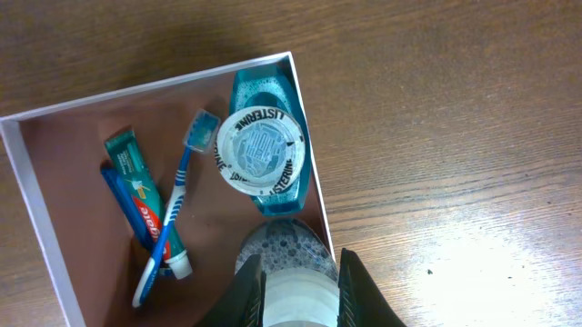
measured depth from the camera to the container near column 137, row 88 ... 18.4cm.
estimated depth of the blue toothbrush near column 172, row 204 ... 25.9cm.
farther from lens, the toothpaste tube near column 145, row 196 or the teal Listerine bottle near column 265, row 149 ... The toothpaste tube.
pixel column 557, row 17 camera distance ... 25.5cm.
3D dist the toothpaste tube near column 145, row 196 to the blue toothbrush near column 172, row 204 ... 2.9cm.
